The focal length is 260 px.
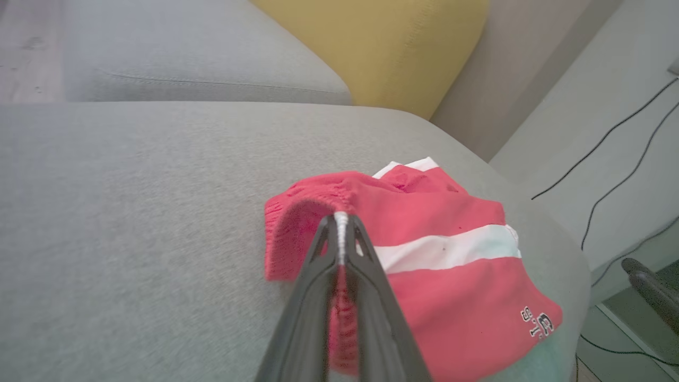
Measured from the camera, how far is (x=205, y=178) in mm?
214

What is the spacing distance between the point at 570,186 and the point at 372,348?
111.2 centimetres

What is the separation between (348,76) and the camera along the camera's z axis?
0.737m

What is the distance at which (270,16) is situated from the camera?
3.203 feet

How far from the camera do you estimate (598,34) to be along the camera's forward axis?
2.399ft

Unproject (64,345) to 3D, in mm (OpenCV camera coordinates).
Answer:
(-128, 67, 113)

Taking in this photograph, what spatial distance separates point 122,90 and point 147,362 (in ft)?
1.399

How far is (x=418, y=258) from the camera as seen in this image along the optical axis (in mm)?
188

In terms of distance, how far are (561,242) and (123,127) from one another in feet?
1.998

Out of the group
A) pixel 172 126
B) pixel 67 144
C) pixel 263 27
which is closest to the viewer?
pixel 67 144

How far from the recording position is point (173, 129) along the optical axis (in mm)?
252

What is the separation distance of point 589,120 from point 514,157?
23.8 centimetres

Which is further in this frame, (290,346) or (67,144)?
(67,144)

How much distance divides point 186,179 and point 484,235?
273 millimetres

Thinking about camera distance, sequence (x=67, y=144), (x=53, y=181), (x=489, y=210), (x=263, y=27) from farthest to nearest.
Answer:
(x=263, y=27) > (x=489, y=210) > (x=67, y=144) > (x=53, y=181)

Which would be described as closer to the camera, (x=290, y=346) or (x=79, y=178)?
(x=290, y=346)

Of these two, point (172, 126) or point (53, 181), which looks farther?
point (172, 126)

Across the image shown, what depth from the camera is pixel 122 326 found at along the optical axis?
0.127 metres

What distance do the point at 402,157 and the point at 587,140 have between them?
831 millimetres

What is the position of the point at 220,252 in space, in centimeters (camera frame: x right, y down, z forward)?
(-8.0, 3.4, 17.2)

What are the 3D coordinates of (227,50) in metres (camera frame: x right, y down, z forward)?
(-0.221, -0.301, 0.506)

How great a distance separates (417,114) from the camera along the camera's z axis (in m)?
0.821

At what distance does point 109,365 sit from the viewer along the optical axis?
11.5 centimetres
